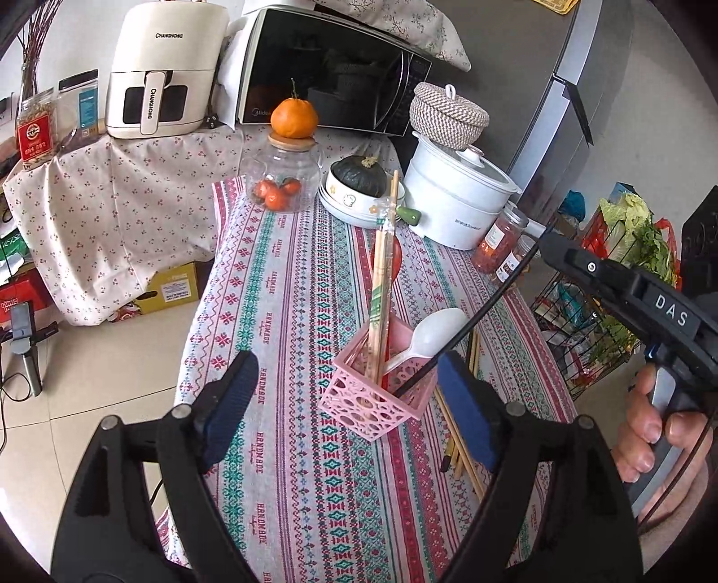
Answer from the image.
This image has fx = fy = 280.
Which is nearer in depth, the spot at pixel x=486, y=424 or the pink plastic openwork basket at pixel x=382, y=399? The spot at pixel x=486, y=424
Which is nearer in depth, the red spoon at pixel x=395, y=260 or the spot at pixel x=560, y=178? The red spoon at pixel x=395, y=260
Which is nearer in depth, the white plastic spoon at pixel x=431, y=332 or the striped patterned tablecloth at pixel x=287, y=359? The white plastic spoon
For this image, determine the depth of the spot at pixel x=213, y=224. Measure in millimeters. 594 millimeters
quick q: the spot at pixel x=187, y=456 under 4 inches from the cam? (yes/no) Yes
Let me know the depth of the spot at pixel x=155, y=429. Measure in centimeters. 6.1 centimeters
